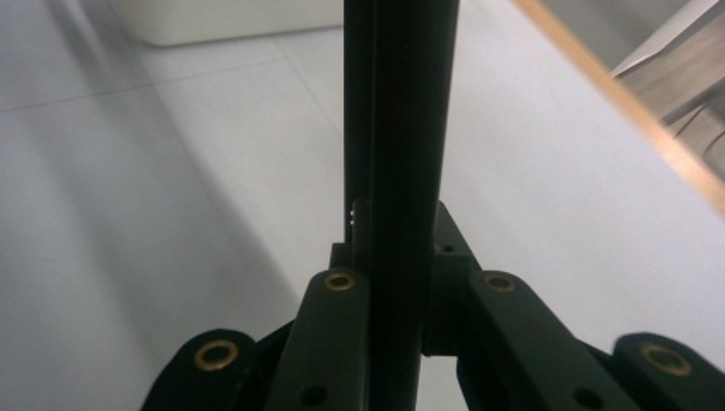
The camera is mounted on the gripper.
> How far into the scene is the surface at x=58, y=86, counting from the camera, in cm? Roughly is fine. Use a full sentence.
In this image, the depth of the surface at x=58, y=86 is roughly 20 cm.
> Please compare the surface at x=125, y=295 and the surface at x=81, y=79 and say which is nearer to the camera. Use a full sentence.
Of the surface at x=125, y=295 and the surface at x=81, y=79, the shallower in depth is the surface at x=125, y=295.
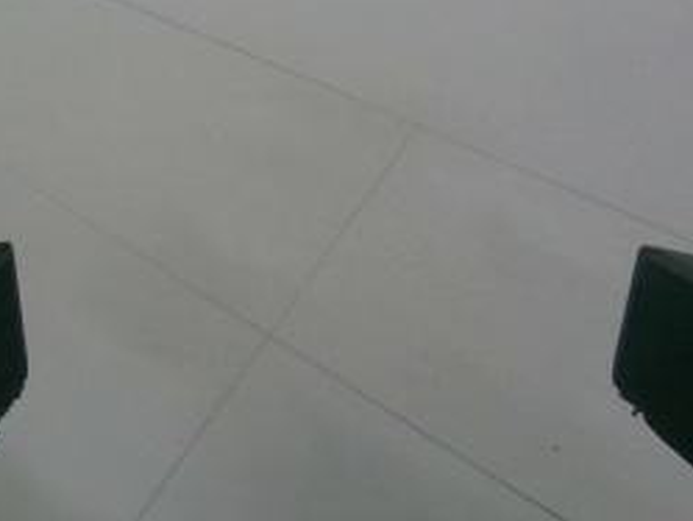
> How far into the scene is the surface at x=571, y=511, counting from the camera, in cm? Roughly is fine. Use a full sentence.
In this image, the depth of the surface at x=571, y=511 is roughly 16 cm.
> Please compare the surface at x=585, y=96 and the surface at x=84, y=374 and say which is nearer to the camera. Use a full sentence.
Of the surface at x=585, y=96 and the surface at x=84, y=374, the shallower in depth is the surface at x=84, y=374.
